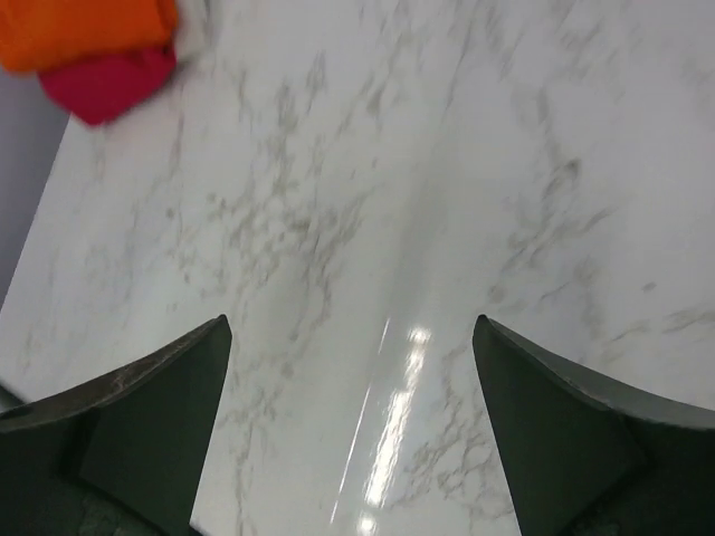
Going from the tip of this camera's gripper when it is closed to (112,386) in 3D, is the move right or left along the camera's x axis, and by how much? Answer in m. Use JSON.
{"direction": "left", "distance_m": 0.048}

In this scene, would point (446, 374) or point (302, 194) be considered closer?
point (446, 374)

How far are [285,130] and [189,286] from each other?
0.638 feet

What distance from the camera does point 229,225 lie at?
45.9 cm

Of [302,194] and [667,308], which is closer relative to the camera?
[667,308]

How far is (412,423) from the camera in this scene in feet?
1.092

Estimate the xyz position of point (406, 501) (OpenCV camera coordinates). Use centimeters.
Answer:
(3.8, 17.4, 32.4)

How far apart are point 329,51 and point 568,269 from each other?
0.315 metres

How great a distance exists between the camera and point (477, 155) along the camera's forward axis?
350 millimetres

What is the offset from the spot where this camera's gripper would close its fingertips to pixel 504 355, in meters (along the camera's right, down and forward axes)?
(0.043, 0.003, -0.029)

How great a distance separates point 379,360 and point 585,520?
278mm

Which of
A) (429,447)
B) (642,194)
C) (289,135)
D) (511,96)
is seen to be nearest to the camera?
(642,194)

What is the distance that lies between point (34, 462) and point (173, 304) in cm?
44.1

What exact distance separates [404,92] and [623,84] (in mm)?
171

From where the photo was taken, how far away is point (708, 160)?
279 millimetres

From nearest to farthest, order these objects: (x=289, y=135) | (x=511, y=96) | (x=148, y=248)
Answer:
(x=511, y=96) → (x=289, y=135) → (x=148, y=248)

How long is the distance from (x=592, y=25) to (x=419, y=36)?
0.142m

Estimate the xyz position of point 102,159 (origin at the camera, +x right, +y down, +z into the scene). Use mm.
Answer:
(-345, -150, 589)

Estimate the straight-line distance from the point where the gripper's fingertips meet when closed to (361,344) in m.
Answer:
0.220

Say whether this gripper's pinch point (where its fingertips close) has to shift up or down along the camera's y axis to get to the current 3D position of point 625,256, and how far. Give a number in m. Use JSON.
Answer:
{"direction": "up", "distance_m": 0.029}

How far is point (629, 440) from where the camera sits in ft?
0.215

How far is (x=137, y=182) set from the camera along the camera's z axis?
543 millimetres

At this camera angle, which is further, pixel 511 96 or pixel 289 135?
pixel 289 135

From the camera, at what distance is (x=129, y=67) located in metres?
0.508

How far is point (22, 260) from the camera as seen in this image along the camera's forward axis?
63.2cm

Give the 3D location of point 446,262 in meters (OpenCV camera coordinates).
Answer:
(0.072, -0.005, 0.345)

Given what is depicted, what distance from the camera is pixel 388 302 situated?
36.1cm
